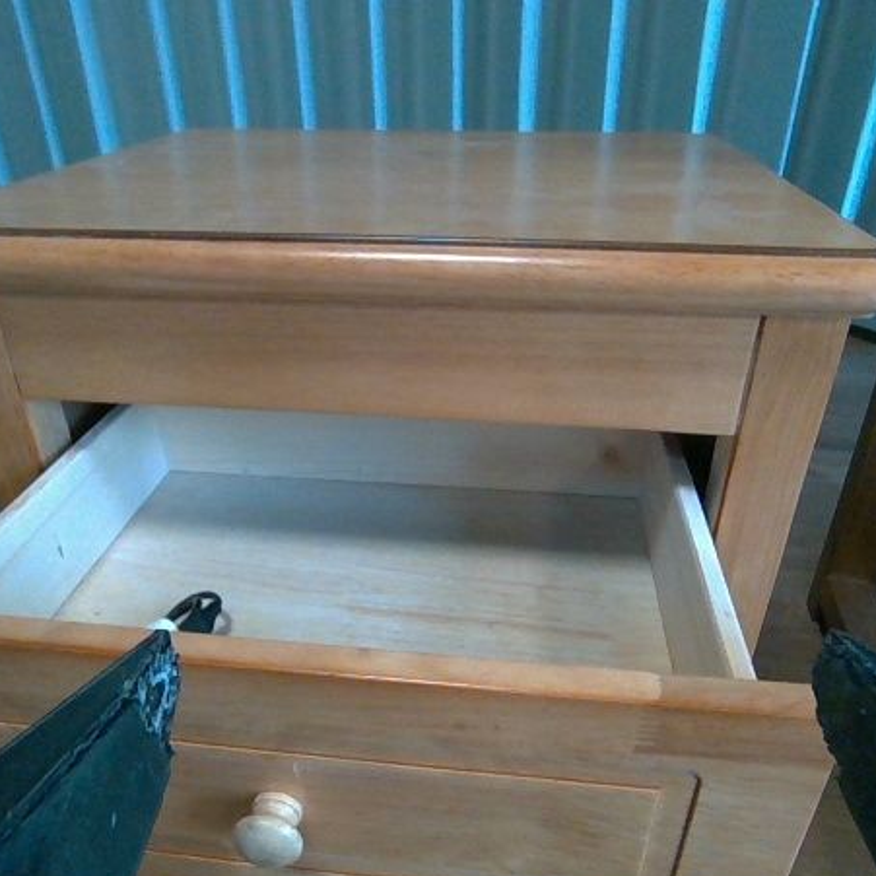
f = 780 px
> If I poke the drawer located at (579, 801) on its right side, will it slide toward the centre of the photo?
Yes
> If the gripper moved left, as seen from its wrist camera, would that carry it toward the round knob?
Yes
